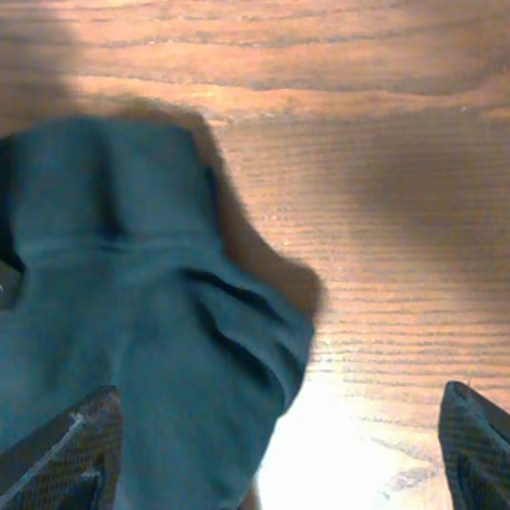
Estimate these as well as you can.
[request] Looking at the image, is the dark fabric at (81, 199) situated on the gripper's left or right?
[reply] The dark fabric at (81, 199)? left.
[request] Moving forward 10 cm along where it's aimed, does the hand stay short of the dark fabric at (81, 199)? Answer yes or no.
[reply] yes
